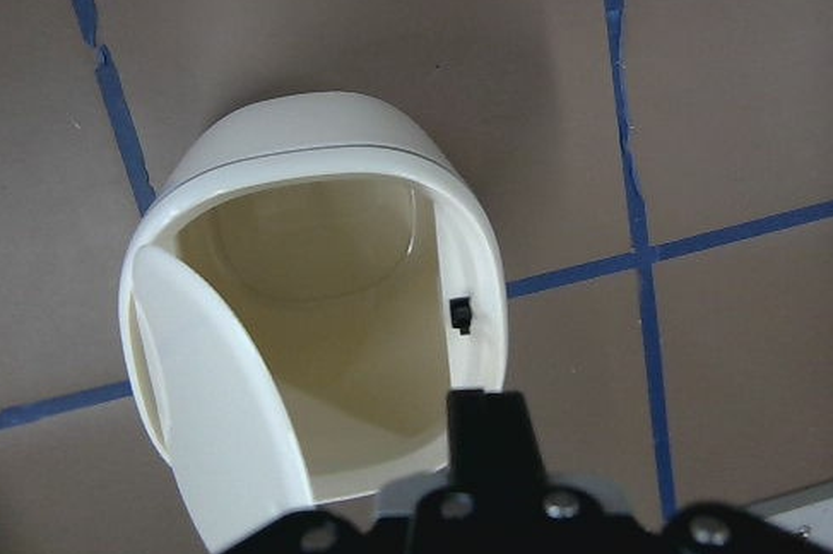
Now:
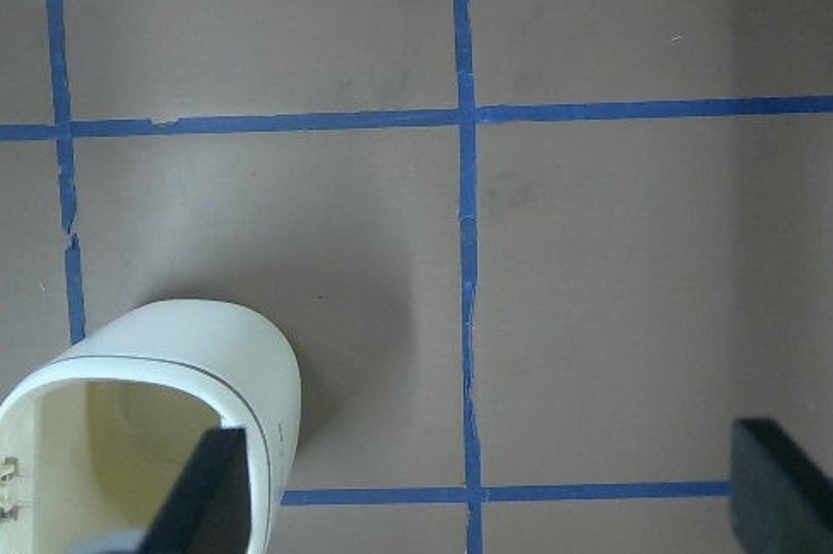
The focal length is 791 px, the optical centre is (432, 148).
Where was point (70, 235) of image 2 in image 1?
[98, 47]
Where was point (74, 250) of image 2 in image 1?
[107, 67]
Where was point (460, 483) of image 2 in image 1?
[627, 247]
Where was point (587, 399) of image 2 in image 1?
[759, 123]
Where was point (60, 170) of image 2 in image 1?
out of view
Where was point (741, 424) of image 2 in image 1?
on the gripper
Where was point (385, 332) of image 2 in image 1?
[523, 93]
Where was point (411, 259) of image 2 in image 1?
out of view
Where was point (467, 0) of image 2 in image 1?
out of view
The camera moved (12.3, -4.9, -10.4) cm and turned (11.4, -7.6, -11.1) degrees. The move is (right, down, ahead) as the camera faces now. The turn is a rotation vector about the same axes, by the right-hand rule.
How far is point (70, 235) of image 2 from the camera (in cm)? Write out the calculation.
Same point in image 1: (98, 47)
Lens distortion: small
Corrected for the turn = (98, 47) rotated by (-11.4, 7.6, 11.1) degrees = (228, 156)
Parallax in x = 228 − 70 = 158 px
Pixels from centre = 228 − 432 = -204 px
Depth = (focal length × move right − pixels from centre × move ahead) ÷ parallax = (791 × 12.3 − (-204) × (-10.4)) ÷ 158 = (9729.3 − 2121.6) ÷ 158 = 7607.7 ÷ 158 = 48.1 cm
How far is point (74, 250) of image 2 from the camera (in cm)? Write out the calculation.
Same point in image 1: (107, 67)
Lens distortion: small
Corrected for the turn = (107, 67) rotated by (-11.4, 7.6, 11.1) degrees = (231, 176)
Parallax in x = 231 − 74 = 157 px
Pixels from centre = 231 − 432 = -201 px
Depth = (focal length × move right − pixels from centre × move ahead) ÷ parallax = (791 × 12.3 − (-201) × (-10.4)) ÷ 157 = (9729.3 − 2090.4) ÷ 157 = 7638.9 ÷ 157 = 48.7 cm
